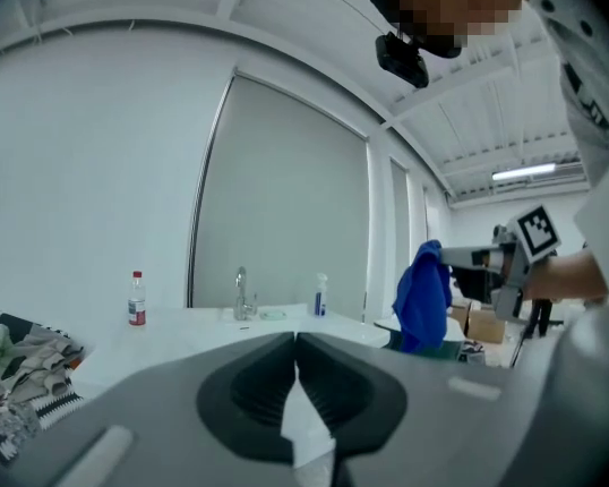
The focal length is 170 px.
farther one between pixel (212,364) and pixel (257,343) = pixel (257,343)
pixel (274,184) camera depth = 44.2 inches
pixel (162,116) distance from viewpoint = 23.8 inches
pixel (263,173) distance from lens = 42.5 inches
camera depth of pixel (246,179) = 39.9 inches
